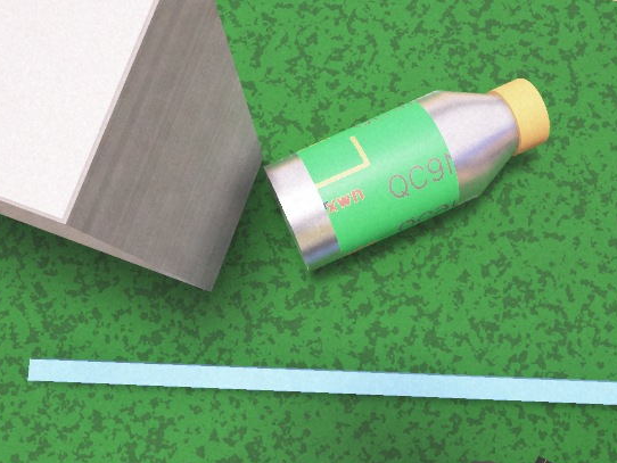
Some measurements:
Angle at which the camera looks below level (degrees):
79
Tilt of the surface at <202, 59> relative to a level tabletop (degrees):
90
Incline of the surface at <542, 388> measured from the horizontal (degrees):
0
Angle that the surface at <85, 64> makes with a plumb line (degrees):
90
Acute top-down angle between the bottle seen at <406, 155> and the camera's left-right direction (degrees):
24
